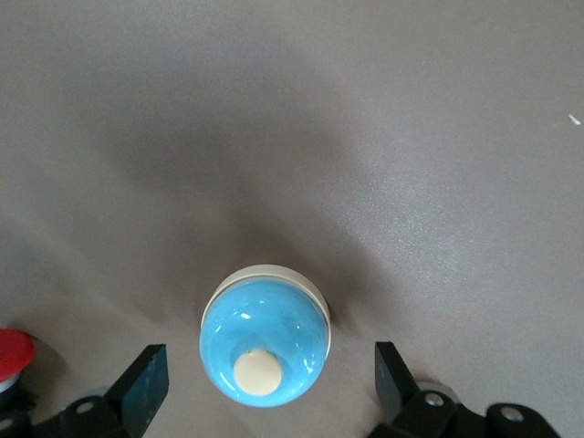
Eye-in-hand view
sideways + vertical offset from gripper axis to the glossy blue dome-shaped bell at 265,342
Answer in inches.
Adjust 0.0 inches left and 0.5 inches up.
